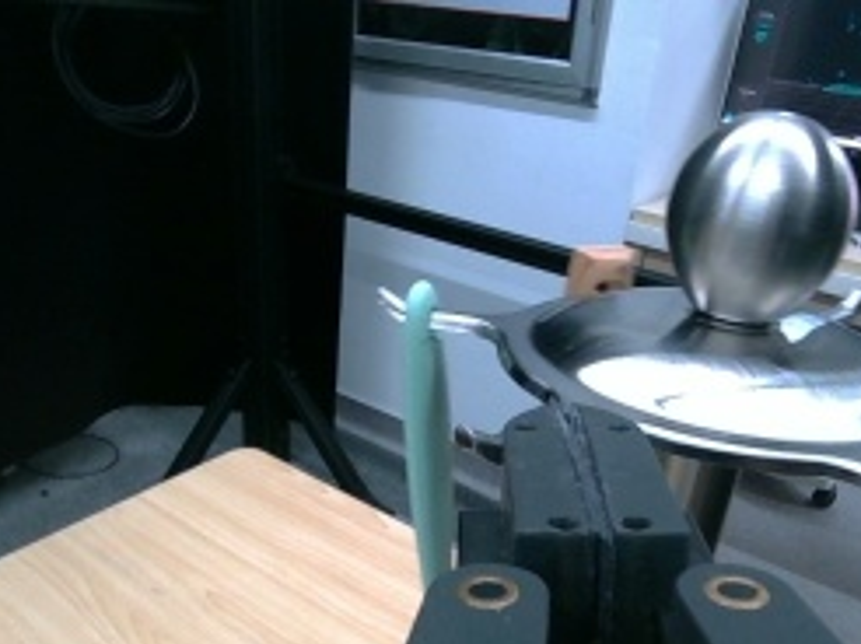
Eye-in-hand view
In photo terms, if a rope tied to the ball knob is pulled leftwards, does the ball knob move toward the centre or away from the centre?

toward the centre

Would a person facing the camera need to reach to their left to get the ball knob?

yes

